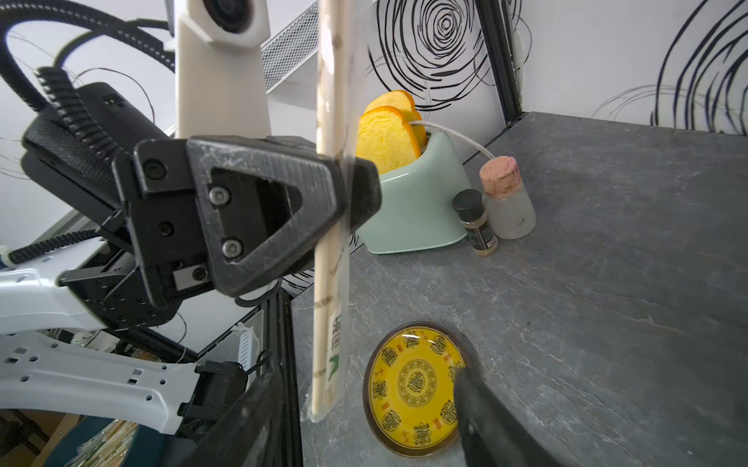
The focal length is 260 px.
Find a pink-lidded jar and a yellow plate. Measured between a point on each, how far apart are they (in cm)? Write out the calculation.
Pink-lidded jar: at (510, 209), depth ≈ 37.8 cm
Yellow plate: at (417, 360), depth ≈ 36.3 cm
Offset in the image plane ≈ 24.1 cm
Depth offset = 37.8 - 36.3 = 1.5 cm
Distance = √(offset in the image plane² + depth offset²) = √(24.1² + 1.5²) = 24.1 cm
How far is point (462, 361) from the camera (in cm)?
32.3
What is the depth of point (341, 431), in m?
0.361
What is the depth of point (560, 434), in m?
0.248
